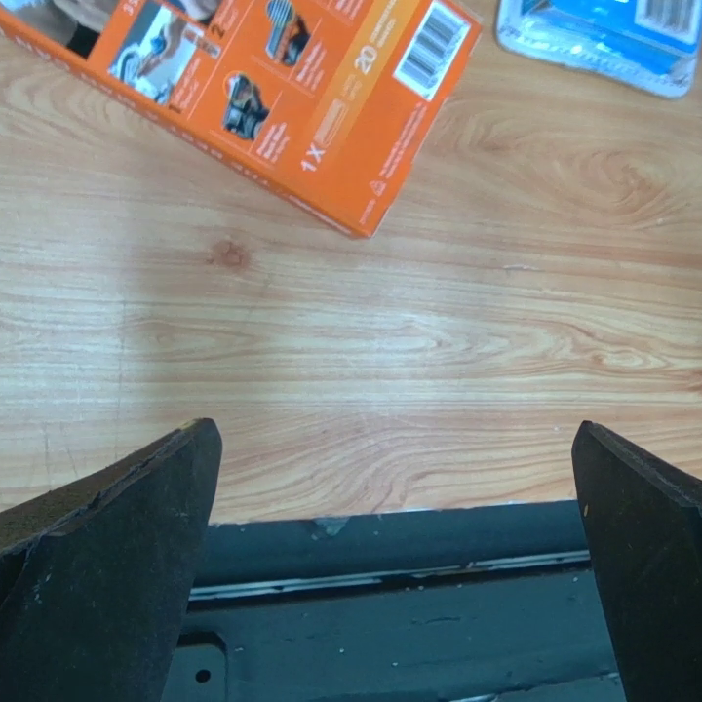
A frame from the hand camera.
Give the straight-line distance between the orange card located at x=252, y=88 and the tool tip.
Straight-line range from the fingertips to the orange card located at x=252, y=88: 6.0 inches.
